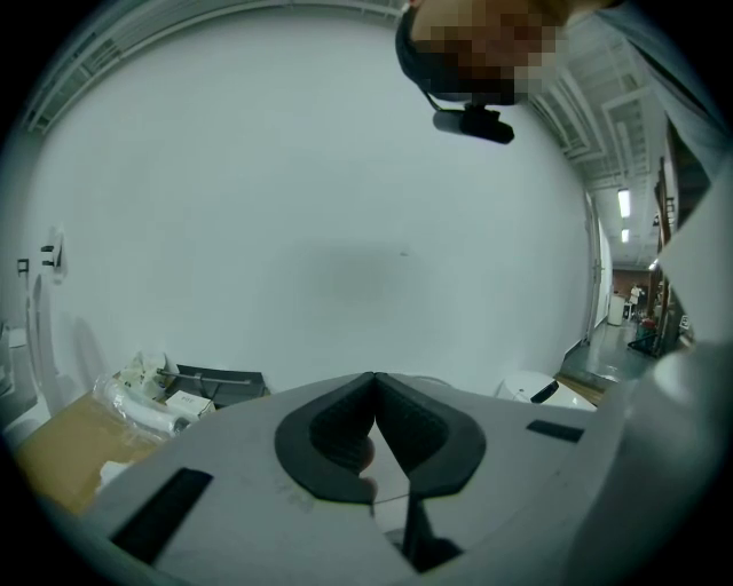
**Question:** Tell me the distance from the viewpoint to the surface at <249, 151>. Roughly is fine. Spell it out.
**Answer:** thirteen inches

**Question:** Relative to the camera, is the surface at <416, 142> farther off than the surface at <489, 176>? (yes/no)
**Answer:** no

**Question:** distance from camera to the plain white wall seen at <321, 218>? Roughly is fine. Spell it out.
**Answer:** sixteen inches

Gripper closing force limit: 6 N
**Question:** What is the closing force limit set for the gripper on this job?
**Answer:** The gripper's closing force limit is 6 N.

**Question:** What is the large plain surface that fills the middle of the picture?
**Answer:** It is a plain white wall.

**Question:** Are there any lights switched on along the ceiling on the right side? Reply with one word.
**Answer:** Yes

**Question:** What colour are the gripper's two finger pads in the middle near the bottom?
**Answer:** Black

